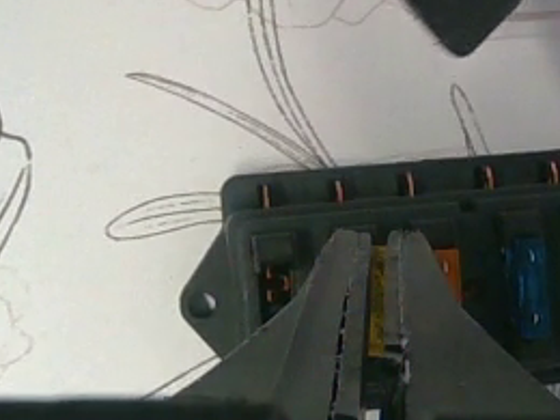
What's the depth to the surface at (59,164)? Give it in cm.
18.6 centimeters
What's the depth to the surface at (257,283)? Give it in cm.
16.6 centimeters
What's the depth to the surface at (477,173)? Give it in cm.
18.0 centimeters
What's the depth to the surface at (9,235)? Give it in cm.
18.5 centimeters
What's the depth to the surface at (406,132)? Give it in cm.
19.1 centimeters
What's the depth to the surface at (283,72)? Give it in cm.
18.9 centimeters
